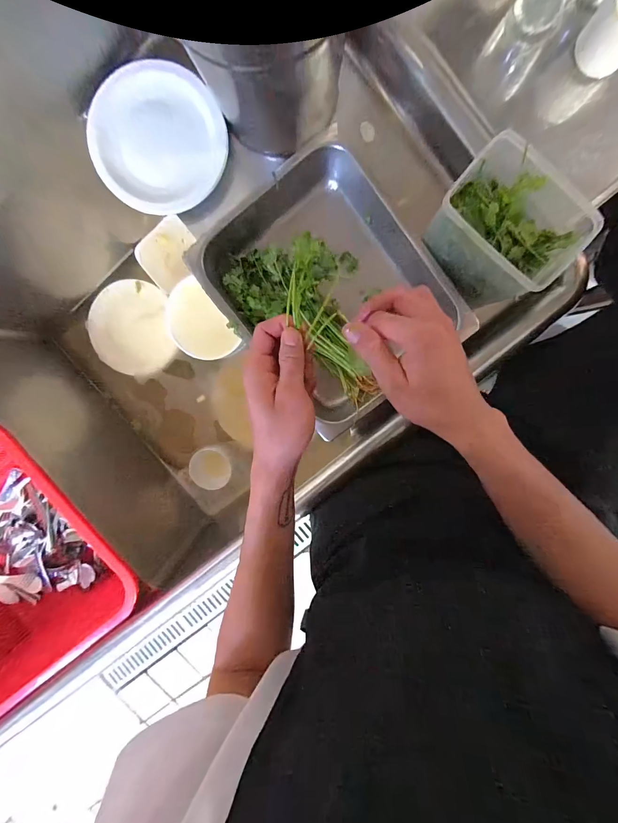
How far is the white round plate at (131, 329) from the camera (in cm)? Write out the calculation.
Endpoints: (133, 279), (134, 377)
Real span ≈ 24.2 cm
Span in pixels = √((134 − 133)² + (377 − 279)²) = 98 px
Focal length ≈ 330 px
Distance from the camera = focal length × real span / span in pixels = 330 × 24.2 / 98 = 81.5 cm
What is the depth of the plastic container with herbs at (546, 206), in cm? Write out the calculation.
Endpoints: (460, 294), (571, 183)
Real span ≈ 18.2 cm
Span in pixels = √((571 − 460)² + (294 − 183)²) = 157 px
Distance from the camera = focal length × real span / span in pixels = 330 × 18.2 / 157 = 38.3 cm
